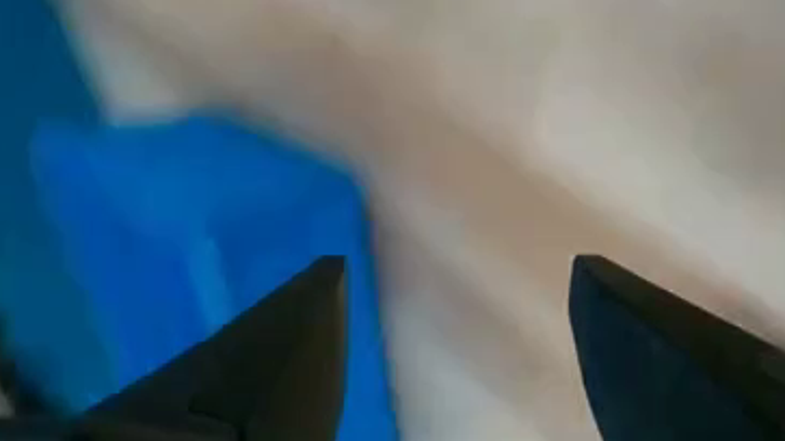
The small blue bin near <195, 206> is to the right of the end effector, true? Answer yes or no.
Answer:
no
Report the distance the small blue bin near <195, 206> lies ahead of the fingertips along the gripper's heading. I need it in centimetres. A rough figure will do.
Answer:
roughly 6 centimetres
